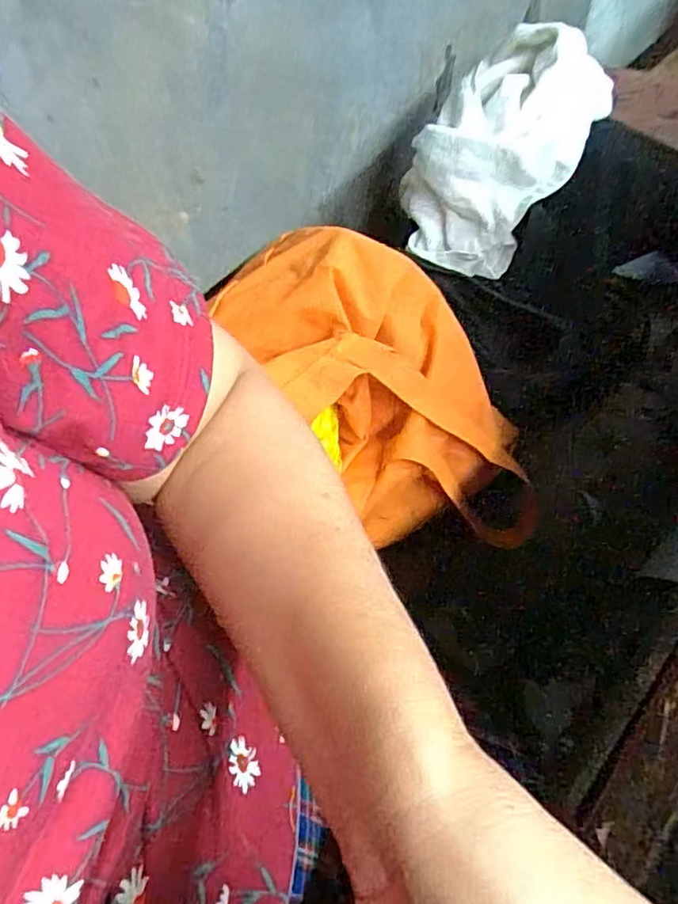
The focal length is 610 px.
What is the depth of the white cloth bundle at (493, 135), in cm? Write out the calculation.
Endpoints: (581, 30), (422, 260)
Physical span ≈ 26.6 cm
Apparent span = √((581 − 422)² + (260 − 30)²) = 280 px
Distance from the camera = focal length × physical span / apparent span = 610 × 26.6 / 280 = 58.0 cm
